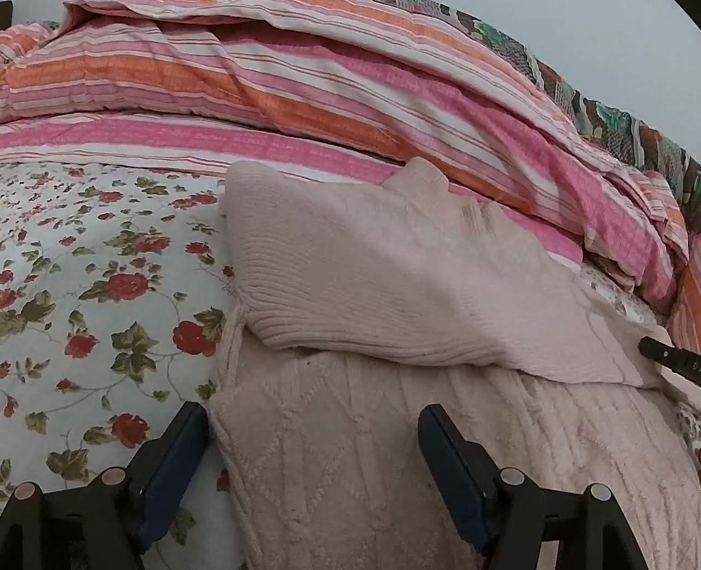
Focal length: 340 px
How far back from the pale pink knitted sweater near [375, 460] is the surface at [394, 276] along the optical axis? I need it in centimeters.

7.0 cm

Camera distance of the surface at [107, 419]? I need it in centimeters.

8.3 cm

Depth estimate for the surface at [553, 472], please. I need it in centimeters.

11.6 cm

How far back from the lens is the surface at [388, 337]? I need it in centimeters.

14.0 cm

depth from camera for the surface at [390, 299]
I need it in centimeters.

15.9 cm

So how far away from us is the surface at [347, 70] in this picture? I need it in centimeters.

29.4 cm

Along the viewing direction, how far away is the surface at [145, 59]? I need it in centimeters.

25.3 cm

